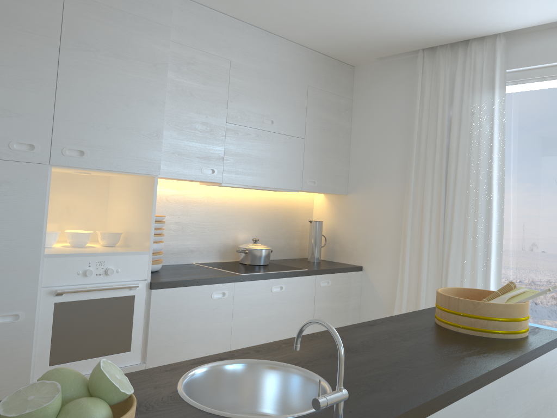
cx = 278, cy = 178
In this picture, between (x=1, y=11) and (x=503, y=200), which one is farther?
(x=503, y=200)

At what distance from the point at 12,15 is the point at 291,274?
232cm

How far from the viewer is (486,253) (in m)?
3.31

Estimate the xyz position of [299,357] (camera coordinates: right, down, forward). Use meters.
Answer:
(0.07, 0.56, 1.52)

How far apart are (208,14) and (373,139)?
1744 millimetres

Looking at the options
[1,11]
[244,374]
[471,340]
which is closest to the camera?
[244,374]

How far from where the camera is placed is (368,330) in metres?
1.91

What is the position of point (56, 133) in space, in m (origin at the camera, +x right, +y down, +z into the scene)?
(-1.07, -0.22, 2.32)

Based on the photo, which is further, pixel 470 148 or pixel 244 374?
pixel 470 148

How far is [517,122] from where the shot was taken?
11.1ft

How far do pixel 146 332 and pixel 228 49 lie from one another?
6.22ft

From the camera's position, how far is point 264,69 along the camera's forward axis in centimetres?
355

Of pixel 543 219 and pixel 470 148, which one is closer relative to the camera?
pixel 543 219

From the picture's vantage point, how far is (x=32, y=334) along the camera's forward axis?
2.25 metres

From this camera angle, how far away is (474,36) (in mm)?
3424

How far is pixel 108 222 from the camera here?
10.1 ft

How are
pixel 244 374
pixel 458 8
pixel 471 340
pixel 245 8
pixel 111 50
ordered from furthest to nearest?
pixel 245 8
pixel 458 8
pixel 111 50
pixel 471 340
pixel 244 374

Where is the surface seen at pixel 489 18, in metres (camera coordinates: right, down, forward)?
(1.36, -1.03, 3.09)

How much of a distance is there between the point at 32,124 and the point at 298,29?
1.98 meters

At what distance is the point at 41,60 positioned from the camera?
227 centimetres

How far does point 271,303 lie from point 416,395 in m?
2.13

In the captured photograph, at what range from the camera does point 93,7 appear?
244cm

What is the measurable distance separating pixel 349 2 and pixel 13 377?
2.71 m
